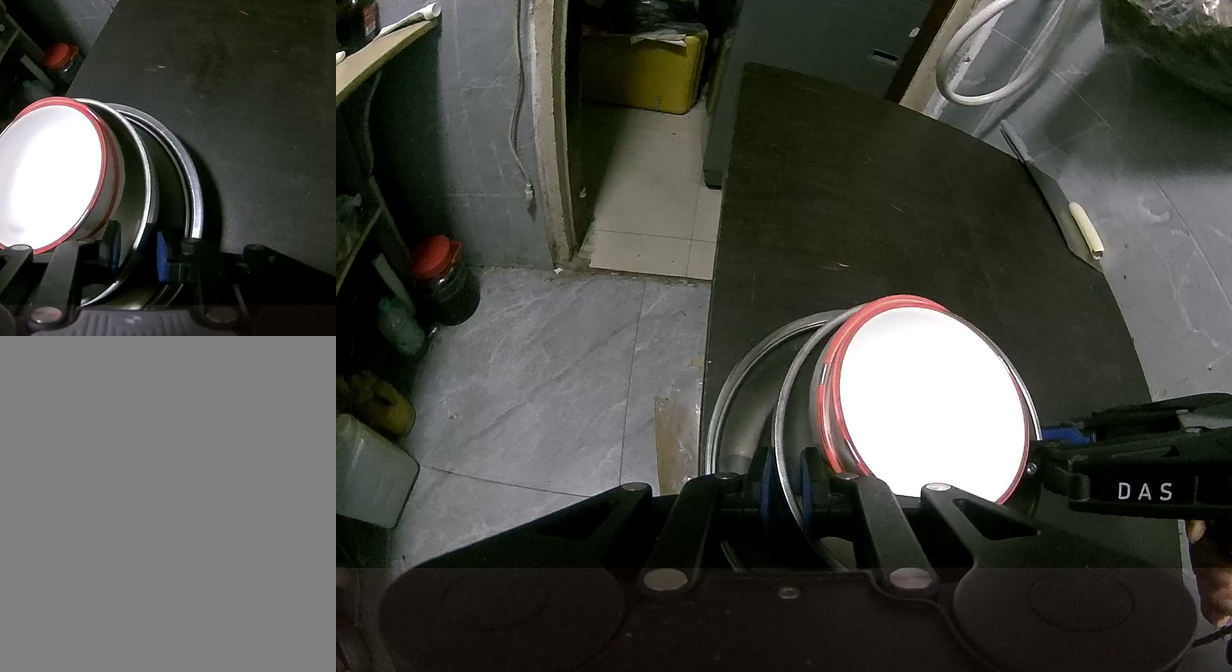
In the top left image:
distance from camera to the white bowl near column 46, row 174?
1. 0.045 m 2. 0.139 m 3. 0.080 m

2

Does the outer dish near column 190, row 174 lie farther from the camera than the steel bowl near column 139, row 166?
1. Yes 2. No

1

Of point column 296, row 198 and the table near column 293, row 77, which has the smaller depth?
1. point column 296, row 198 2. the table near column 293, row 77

1

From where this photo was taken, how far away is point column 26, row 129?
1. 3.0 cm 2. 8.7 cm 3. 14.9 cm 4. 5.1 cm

3

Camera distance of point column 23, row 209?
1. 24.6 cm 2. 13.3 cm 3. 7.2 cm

2

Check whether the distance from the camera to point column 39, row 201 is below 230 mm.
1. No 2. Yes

2

